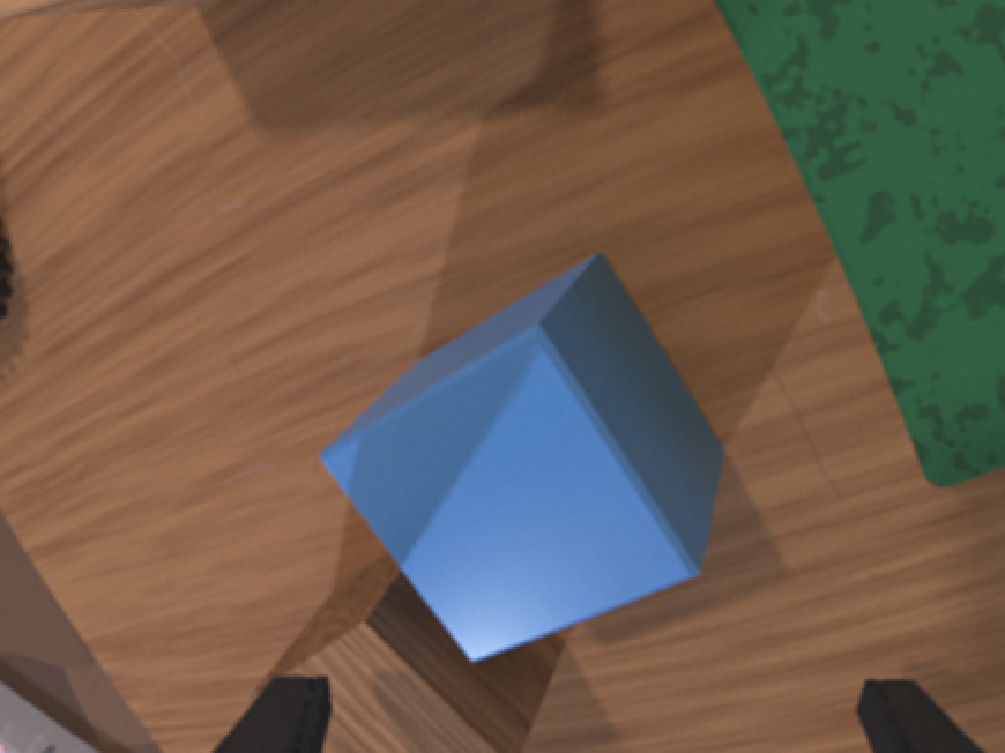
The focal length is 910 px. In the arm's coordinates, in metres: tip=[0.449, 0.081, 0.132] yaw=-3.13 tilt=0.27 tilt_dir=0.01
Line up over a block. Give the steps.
Block: pixel (412, 696)
Where the gripper would land: (649, 550)
Offset right in the picture ≈ -0.031 m
Offset up in the picture ≈ -0.013 m
Picture right, in the arm's axes = (cos(yaw), sin(yaw)) = (cos(-3.13), sin(-3.13)) = (-1.000, -0.012)
Picture up, in the arm's axes = (-sin(yaw), cos(yaw)) = (0.012, -1.000)
Move = offset right · picture right + offset up · picture up = -0.031 · (-1.000, -0.012) + (-0.013) · (0.012, -1.000) = (0.031, 0.013) m
New position = tip + move = (0.449, 0.081) + (0.031, 0.013) = (0.480, 0.094) m
Length of the move = √(0.031² + 0.013²) = 0.034 m
Lined up to begin with (within 0.02 m)? 0.034 ≥ 0.02, so no
